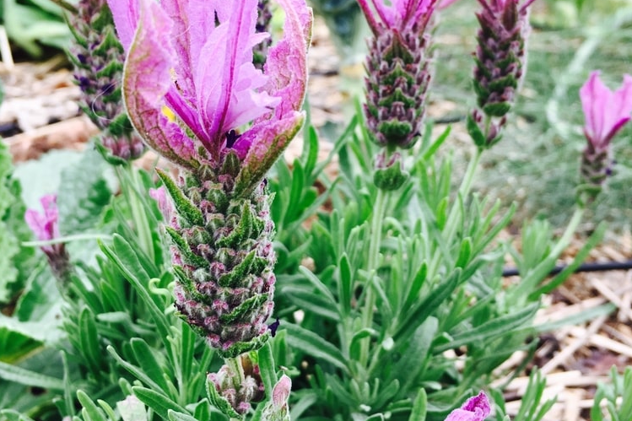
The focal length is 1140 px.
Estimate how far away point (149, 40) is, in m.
0.156
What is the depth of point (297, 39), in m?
0.165
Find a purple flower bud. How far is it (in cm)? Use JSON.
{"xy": [401, 9], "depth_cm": 21.8}
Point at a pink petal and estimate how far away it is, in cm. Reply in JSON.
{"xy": [154, 86], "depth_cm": 16.0}
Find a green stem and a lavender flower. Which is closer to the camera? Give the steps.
Green stem: at (373, 266), depth ≈ 24.0 cm
Lavender flower: at (218, 111), depth ≈ 16.8 cm
Comparison: 16.8 < 24.0
Answer: lavender flower
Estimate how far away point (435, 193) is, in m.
0.285
